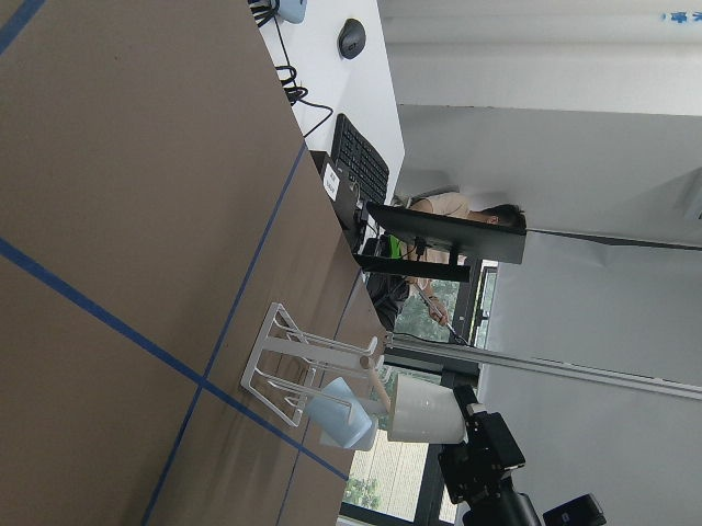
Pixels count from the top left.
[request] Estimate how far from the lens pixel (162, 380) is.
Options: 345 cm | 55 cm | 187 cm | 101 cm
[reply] 55 cm
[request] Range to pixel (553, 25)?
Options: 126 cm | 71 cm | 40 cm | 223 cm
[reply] 223 cm
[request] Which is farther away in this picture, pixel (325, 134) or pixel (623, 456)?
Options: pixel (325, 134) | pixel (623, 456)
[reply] pixel (623, 456)
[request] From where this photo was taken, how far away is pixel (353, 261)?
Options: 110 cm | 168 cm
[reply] 110 cm
